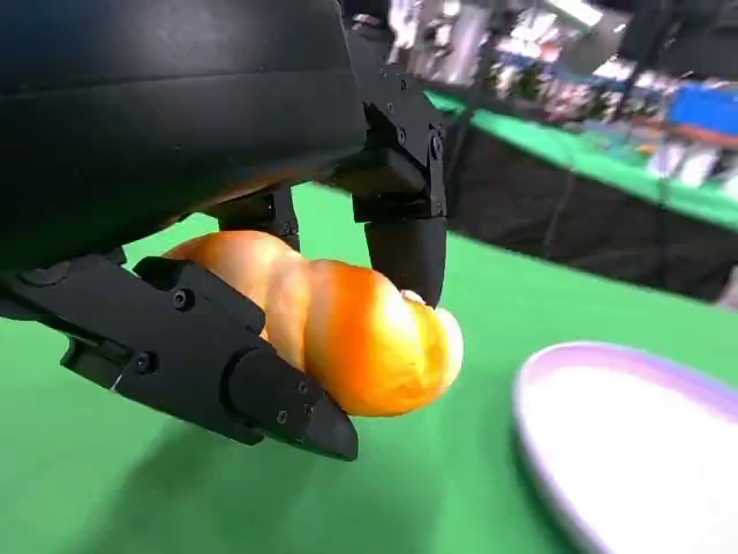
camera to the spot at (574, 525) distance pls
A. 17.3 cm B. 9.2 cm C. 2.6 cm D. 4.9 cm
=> A.
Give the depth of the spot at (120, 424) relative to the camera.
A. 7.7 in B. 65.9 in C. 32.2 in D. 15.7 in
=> A.
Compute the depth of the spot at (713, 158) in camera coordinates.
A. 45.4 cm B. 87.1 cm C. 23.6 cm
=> B.
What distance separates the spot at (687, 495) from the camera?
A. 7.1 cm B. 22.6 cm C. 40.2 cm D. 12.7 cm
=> B.
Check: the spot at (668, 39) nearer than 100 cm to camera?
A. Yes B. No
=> B.
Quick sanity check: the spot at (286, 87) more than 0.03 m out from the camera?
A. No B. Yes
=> B.
